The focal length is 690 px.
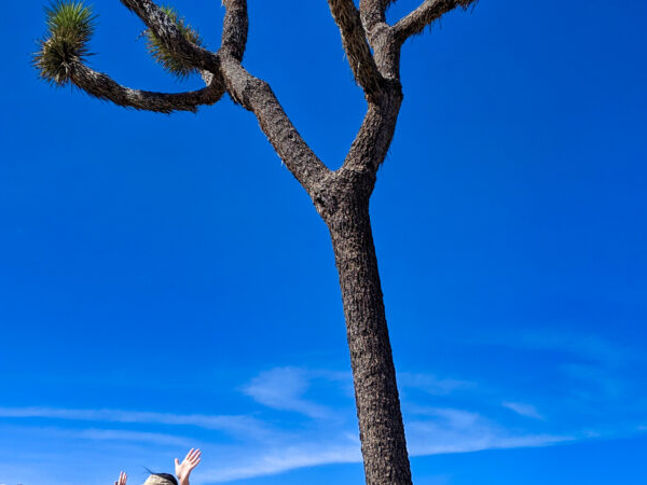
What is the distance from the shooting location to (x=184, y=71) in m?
10.0

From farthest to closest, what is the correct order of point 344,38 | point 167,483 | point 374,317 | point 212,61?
point 212,61 → point 344,38 → point 374,317 → point 167,483

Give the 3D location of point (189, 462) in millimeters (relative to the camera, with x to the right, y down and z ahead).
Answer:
(-863, 1418, 4422)

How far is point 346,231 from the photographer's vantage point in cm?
622

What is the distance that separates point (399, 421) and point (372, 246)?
5.16 feet

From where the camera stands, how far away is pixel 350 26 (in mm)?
6931

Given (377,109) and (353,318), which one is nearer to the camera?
(353,318)

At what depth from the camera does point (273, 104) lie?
738 centimetres

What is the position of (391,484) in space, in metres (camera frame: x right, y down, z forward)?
(0.54, 1.89, 5.38)

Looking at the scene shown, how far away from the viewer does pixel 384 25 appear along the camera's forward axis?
28.6 feet

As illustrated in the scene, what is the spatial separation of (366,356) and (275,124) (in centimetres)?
274

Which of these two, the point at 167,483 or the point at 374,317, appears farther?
the point at 374,317

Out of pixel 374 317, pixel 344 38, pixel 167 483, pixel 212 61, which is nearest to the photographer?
pixel 167 483

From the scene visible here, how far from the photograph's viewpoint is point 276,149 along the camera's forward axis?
7.15 meters

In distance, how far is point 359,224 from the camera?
625 centimetres

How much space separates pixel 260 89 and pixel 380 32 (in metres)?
2.01

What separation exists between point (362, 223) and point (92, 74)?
4.65 metres

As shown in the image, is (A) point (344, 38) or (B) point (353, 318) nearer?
(B) point (353, 318)

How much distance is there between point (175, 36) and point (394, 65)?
8.42ft

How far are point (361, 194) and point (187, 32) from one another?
17.8 feet

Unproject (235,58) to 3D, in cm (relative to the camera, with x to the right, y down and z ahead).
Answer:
(-105, -219, 821)

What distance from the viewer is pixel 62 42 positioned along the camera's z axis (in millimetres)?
8992

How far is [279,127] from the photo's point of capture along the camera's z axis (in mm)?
7115
